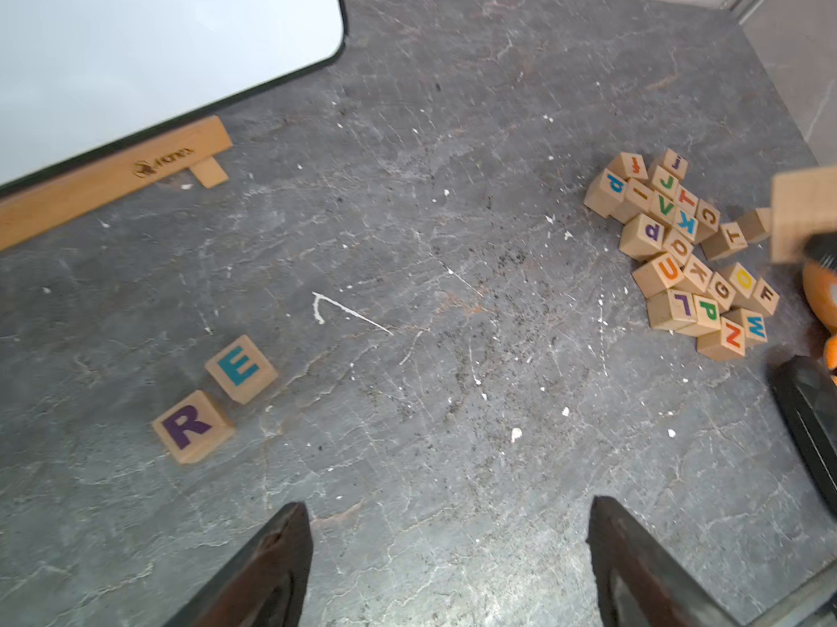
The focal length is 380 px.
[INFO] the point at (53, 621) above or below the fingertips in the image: below
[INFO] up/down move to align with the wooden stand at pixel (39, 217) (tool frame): 34 mm up
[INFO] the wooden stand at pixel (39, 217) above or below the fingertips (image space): above
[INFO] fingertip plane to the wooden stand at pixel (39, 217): 155 mm
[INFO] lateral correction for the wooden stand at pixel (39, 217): left
